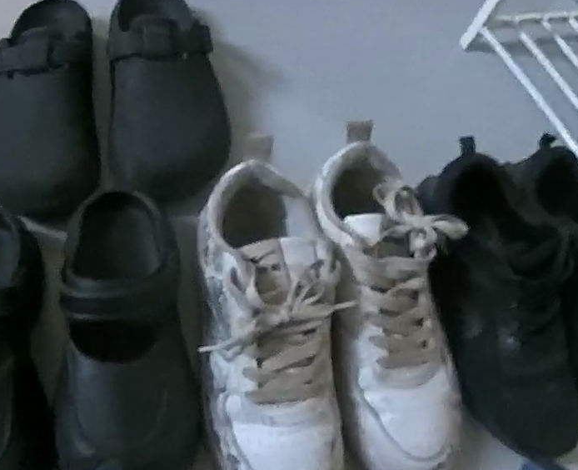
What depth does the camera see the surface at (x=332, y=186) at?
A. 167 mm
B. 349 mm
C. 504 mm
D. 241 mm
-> C
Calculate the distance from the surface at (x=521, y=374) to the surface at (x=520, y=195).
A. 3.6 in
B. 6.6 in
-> B
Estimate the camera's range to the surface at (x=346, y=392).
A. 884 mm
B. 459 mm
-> B
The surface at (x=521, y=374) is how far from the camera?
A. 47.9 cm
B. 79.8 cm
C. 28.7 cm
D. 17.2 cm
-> A
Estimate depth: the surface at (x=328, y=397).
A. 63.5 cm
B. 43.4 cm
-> B
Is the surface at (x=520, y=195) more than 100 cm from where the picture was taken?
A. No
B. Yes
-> A
